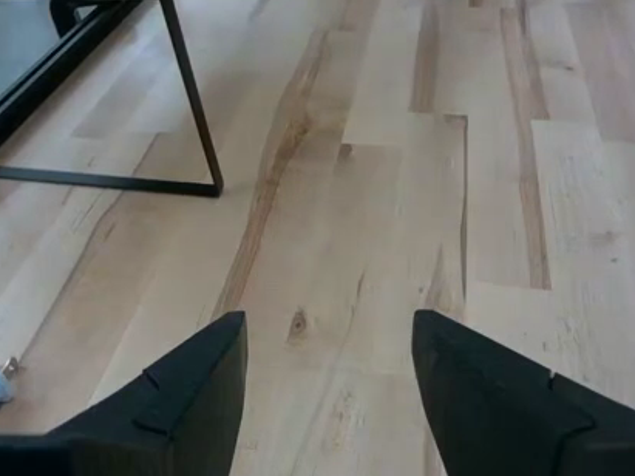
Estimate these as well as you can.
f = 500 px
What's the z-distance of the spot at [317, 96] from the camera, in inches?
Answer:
16 inches
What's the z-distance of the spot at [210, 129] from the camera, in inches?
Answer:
15 inches
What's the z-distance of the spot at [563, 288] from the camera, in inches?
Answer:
11 inches
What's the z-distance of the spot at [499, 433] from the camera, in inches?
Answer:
3 inches
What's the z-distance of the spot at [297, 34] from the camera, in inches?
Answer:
19 inches
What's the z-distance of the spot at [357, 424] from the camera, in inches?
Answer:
9 inches
